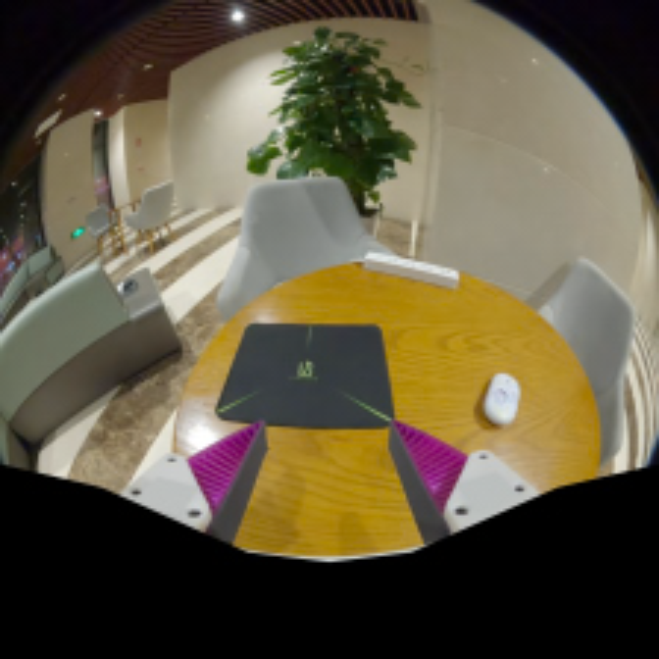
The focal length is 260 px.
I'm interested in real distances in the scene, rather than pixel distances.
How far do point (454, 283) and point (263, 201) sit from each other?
86.9 cm

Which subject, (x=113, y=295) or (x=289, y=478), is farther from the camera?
(x=113, y=295)

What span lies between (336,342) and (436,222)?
2.522 feet

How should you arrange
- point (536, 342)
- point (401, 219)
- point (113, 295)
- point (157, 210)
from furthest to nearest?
point (401, 219) > point (157, 210) > point (113, 295) > point (536, 342)

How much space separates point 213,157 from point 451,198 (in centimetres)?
428.4

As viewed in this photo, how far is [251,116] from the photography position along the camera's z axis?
272.6cm

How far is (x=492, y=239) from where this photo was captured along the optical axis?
2.794 ft

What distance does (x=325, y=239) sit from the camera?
45.36 inches

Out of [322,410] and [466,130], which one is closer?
[322,410]

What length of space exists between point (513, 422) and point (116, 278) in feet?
11.661

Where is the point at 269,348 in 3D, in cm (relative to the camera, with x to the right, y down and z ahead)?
(-9.9, 3.3, 41.2)

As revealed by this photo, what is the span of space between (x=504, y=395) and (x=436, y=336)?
0.170m

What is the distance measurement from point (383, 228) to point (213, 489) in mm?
3469

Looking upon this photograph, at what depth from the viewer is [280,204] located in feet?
3.404

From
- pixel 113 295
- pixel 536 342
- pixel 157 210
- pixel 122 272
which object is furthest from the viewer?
pixel 122 272

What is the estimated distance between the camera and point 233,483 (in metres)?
0.086

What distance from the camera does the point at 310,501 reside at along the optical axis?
237 millimetres

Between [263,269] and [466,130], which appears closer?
[466,130]

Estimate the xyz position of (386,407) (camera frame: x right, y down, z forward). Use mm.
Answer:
(77, 106, 331)

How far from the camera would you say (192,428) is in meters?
0.297

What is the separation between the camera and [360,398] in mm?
343

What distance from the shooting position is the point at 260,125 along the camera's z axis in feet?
9.265

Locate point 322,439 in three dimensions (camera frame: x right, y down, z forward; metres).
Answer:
(-0.010, 0.138, 0.299)
